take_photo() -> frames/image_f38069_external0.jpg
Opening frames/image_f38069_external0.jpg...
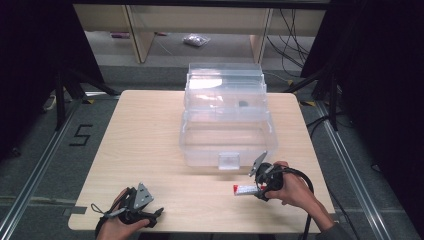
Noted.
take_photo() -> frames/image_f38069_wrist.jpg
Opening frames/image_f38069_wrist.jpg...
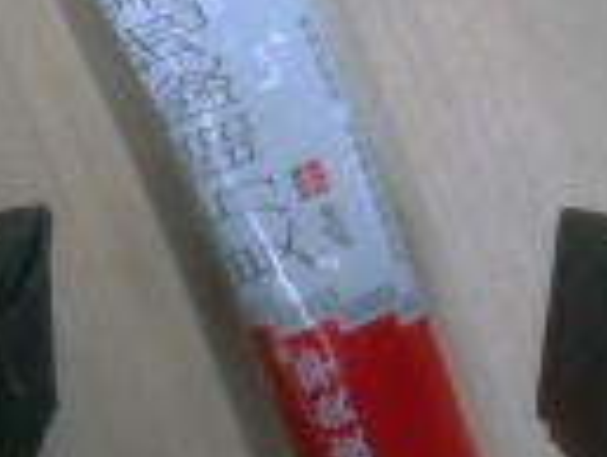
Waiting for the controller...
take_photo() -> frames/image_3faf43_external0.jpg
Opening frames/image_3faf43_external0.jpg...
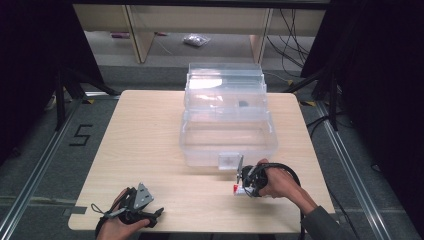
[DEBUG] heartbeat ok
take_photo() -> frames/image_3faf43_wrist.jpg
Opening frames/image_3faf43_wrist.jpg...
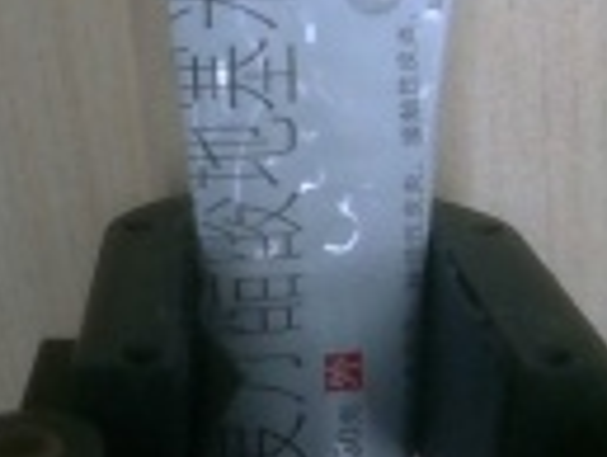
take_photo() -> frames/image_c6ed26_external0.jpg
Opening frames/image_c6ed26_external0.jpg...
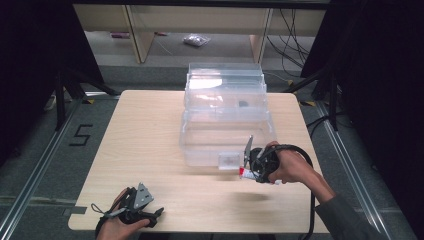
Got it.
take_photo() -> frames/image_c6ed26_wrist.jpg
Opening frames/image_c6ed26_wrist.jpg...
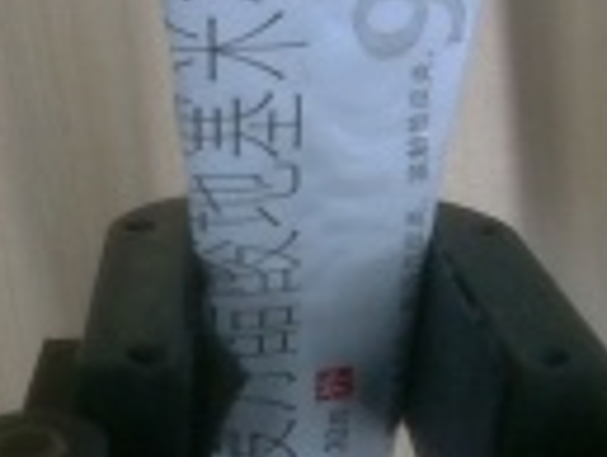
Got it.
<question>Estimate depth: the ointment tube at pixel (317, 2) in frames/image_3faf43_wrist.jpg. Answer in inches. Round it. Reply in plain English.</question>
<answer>The ointment tube at pixel (317, 2) in frames/image_3faf43_wrist.jpg is at a depth of 3 inches.</answer>
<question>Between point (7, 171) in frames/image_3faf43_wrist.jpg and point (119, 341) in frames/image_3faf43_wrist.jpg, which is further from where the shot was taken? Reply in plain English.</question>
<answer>Comparing point (119, 341) in frames/image_3faf43_wrist.jpg with point (7, 171) in frames/image_3faf43_wrist.jpg, the object at greater depth is point (7, 171) in frames/image_3faf43_wrist.jpg.</answer>
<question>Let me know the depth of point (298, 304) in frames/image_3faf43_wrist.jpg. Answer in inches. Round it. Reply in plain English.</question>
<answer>Point (298, 304) in frames/image_3faf43_wrist.jpg lies at roughly 3 inches from the camera.</answer>
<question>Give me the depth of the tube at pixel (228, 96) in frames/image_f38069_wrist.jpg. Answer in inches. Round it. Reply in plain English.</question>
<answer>The distance from the camera to the tube at pixel (228, 96) in frames/image_f38069_wrist.jpg is 4 inches.</answer>
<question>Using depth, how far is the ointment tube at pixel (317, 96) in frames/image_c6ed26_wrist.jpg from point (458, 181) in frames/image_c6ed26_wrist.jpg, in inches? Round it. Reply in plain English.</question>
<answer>Going straight from the ointment tube at pixel (317, 96) in frames/image_c6ed26_wrist.jpg to point (458, 181) in frames/image_c6ed26_wrist.jpg covers 5 inches.</answer>
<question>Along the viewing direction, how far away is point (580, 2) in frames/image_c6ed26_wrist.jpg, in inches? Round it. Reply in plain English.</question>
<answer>Point (580, 2) in frames/image_c6ed26_wrist.jpg has a depth from the camera of 8 inches.</answer>
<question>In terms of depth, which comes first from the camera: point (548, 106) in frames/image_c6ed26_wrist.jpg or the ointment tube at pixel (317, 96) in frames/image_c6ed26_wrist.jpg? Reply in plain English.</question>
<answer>Measured from the camera, the closer of point (548, 106) in frames/image_c6ed26_wrist.jpg and the ointment tube at pixel (317, 96) in frames/image_c6ed26_wrist.jpg is the ointment tube at pixel (317, 96) in frames/image_c6ed26_wrist.jpg.</answer>
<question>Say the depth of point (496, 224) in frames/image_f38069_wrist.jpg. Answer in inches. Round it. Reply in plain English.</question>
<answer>Point (496, 224) in frames/image_f38069_wrist.jpg appears at a camera distance of 5 inches.</answer>
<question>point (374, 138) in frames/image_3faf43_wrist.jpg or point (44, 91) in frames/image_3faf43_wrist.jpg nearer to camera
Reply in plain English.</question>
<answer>When point (374, 138) in frames/image_3faf43_wrist.jpg and point (44, 91) in frames/image_3faf43_wrist.jpg are compared by distance to the camera, the closer is point (374, 138) in frames/image_3faf43_wrist.jpg.</answer>
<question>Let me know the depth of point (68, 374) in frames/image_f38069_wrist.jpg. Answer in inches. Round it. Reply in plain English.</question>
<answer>Point (68, 374) in frames/image_f38069_wrist.jpg sits 5 inches from the camera.</answer>
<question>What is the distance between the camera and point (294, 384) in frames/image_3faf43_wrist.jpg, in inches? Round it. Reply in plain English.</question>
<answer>Point (294, 384) in frames/image_3faf43_wrist.jpg is at a depth of 3 inches.</answer>
